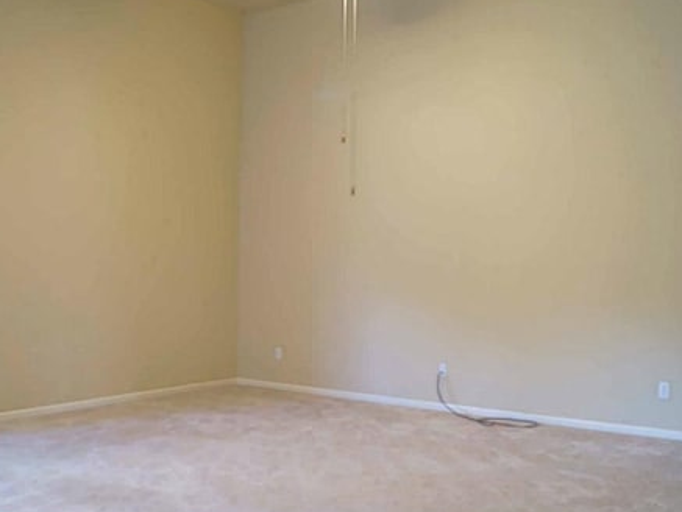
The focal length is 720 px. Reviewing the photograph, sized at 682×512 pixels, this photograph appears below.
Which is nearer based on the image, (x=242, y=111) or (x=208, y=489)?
(x=208, y=489)

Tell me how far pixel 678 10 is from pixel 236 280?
13.9 ft

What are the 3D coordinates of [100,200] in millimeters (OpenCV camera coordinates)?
(-1901, -438, 5644)

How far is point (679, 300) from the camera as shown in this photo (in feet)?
16.1

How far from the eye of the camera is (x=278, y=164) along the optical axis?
264 inches

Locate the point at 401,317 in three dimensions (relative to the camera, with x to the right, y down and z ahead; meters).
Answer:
(0.50, 0.51, 6.00)

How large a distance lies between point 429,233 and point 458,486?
2594 millimetres

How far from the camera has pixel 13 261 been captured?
5.02 meters

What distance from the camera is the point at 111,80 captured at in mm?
5712

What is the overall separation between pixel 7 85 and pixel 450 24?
11.1 ft

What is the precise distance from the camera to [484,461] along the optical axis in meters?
4.19

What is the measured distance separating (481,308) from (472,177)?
1.03 meters

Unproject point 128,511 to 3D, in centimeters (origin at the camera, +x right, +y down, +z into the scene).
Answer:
(-94, 113, 314)

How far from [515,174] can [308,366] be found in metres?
2.45

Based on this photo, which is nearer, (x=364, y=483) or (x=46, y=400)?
(x=364, y=483)

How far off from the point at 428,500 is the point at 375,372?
2.66 meters

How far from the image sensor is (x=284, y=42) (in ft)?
21.9

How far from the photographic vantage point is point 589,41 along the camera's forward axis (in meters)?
5.27

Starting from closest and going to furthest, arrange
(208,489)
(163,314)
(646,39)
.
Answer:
(208,489)
(646,39)
(163,314)

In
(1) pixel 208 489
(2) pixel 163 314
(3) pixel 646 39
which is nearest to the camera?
(1) pixel 208 489

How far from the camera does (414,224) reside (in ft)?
19.6

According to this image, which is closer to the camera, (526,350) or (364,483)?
(364,483)

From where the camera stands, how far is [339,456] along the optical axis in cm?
421
